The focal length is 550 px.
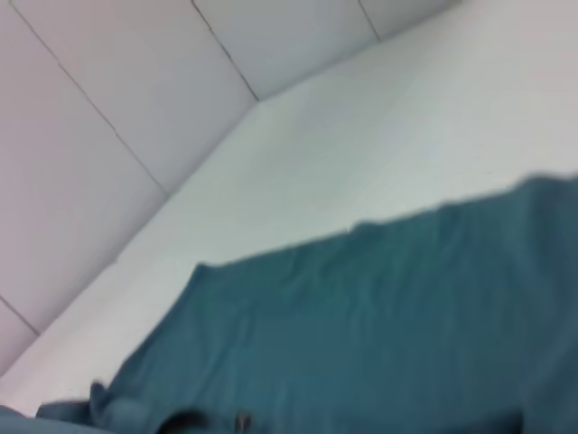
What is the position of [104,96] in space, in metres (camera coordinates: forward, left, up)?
(1.147, 0.394, 0.257)

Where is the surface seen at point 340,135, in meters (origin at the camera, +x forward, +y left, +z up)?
(0.833, -0.070, 0.129)

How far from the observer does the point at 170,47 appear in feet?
4.18

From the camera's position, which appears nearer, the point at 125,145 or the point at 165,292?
the point at 165,292

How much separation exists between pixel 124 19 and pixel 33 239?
1.690 feet

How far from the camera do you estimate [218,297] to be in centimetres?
63.7

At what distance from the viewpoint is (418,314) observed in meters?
0.40

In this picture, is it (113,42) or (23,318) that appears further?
(113,42)

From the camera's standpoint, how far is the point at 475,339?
354 millimetres

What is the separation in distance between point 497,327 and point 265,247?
0.36m

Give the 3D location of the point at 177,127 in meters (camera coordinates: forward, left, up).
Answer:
(1.269, 0.269, 0.214)

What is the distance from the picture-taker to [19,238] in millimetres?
999

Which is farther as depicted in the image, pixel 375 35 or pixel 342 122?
pixel 375 35

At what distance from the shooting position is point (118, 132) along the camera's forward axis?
116.4 cm

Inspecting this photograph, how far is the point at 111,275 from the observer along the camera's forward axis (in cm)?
98.5

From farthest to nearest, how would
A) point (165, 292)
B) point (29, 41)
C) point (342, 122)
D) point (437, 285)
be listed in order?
point (29, 41) > point (342, 122) > point (165, 292) > point (437, 285)

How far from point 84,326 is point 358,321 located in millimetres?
575

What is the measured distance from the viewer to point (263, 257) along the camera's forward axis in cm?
65.0

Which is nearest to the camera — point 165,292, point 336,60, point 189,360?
point 189,360

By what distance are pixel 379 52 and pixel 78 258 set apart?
71.4 cm

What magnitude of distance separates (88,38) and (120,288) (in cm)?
56.0

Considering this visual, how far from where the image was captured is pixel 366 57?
1.11m
